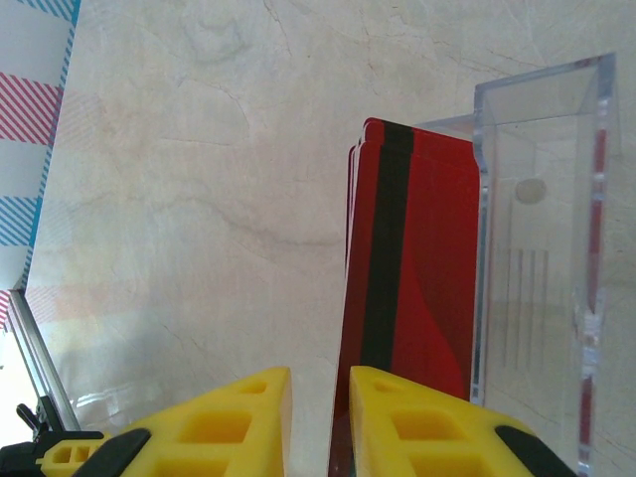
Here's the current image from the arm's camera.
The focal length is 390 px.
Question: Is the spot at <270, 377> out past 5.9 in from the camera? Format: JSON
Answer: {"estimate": false}

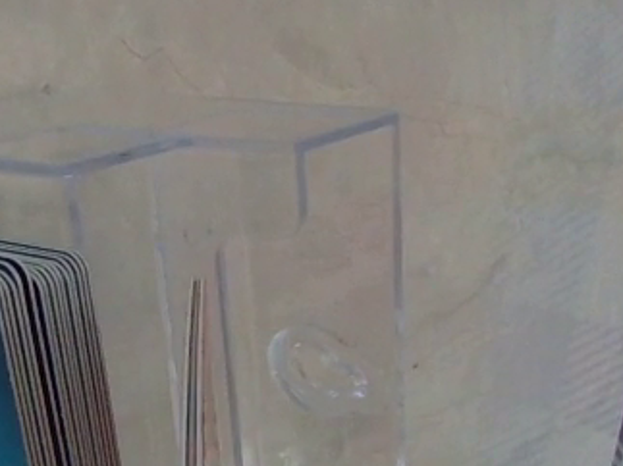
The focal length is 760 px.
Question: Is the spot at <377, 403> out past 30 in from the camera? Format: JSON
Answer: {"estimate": false}

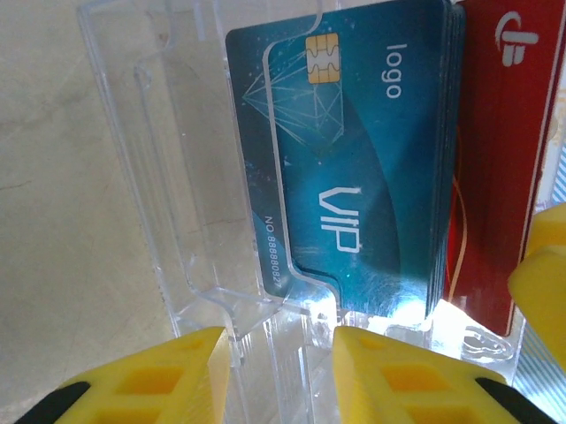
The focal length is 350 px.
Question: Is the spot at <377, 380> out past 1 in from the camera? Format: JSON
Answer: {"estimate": true}

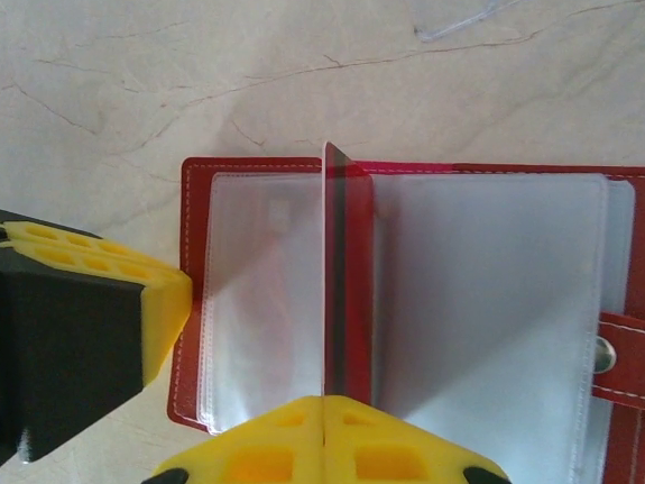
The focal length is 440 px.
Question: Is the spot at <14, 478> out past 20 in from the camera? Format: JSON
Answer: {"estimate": false}

